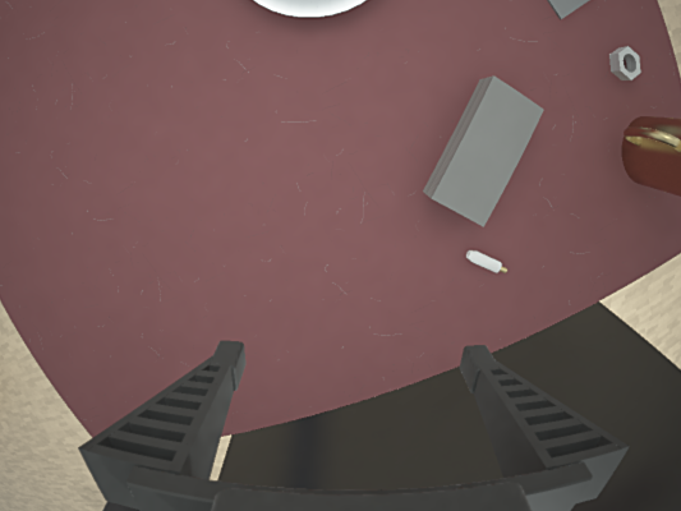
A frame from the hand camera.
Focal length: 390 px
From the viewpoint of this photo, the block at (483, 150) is 0.31m away.
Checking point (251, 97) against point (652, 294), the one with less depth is point (251, 97).
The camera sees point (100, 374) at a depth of 0.44m.
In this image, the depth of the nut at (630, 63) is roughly 0.30m.
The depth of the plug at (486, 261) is 0.37m.
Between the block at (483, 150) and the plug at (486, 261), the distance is 0.12m.
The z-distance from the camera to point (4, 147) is 0.33m.
